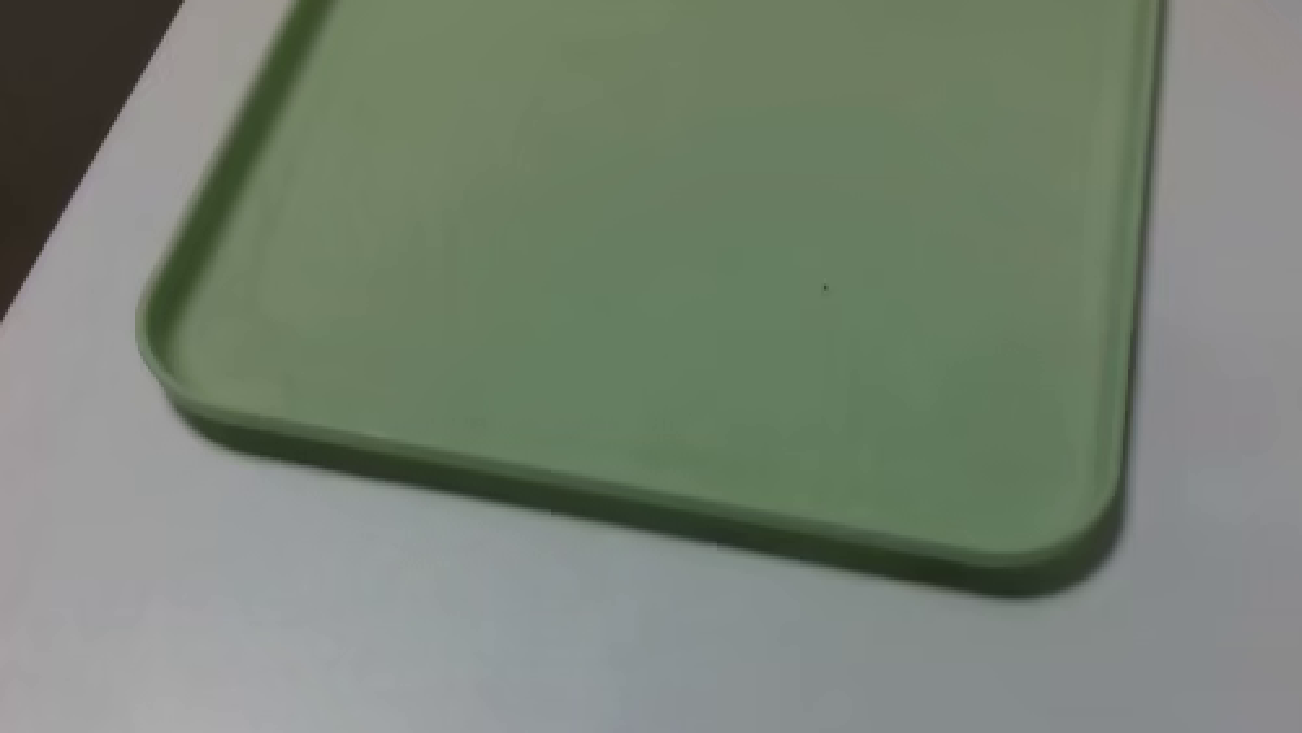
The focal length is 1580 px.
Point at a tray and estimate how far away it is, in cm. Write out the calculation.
Pixel: (697, 224)
Opposite edges: (208, 175), (1140, 257)
Apparent size = sqrt((1140 - 208)**2 + (257 - 175)**2) = 936 px
Physical size ~ 27.1 cm
Depth = focal length * physical size / apparent size = 1580 * 27.1 / 936 = 45.7 cm
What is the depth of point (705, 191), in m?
0.471
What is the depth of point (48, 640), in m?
0.388
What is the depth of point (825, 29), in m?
0.509
